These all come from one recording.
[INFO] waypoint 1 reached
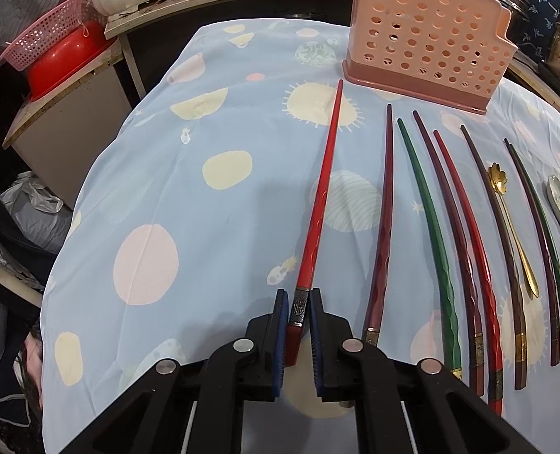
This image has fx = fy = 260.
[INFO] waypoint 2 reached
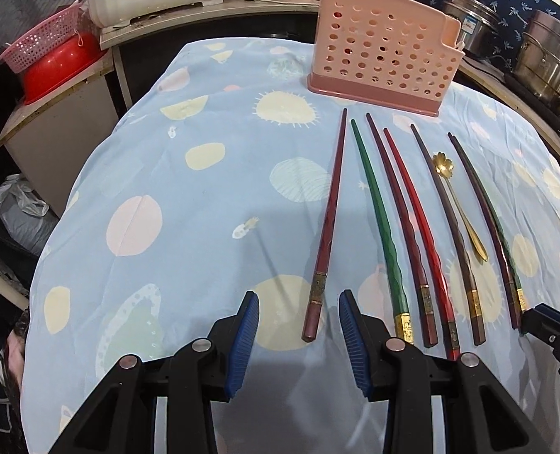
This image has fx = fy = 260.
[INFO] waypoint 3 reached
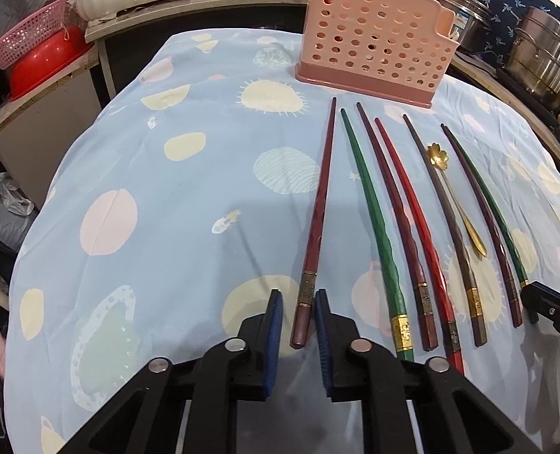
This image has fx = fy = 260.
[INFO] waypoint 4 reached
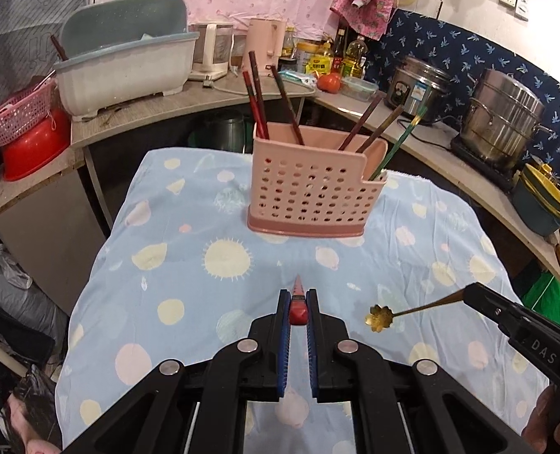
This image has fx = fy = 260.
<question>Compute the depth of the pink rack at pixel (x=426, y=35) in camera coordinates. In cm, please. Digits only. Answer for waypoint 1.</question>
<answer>15.9</answer>
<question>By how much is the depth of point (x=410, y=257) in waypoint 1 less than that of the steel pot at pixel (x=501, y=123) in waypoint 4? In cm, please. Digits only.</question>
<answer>40.3</answer>
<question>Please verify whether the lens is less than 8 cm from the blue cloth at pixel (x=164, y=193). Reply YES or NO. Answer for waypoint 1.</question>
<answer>NO</answer>
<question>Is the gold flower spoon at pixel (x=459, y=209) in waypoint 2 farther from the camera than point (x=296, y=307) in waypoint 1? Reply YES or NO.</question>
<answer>YES</answer>
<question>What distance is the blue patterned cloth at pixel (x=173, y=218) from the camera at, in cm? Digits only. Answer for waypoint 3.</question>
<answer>14.5</answer>
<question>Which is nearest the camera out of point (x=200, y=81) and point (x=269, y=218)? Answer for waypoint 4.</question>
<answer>point (x=269, y=218)</answer>
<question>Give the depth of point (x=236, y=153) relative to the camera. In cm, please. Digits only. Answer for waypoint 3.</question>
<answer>18.1</answer>
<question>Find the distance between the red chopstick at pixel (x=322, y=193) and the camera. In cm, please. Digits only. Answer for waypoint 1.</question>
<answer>15.5</answer>
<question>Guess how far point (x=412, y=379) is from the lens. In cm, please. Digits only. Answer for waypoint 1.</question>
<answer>5.9</answer>
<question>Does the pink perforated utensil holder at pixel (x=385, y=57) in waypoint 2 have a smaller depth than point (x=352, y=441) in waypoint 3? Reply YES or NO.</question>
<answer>NO</answer>
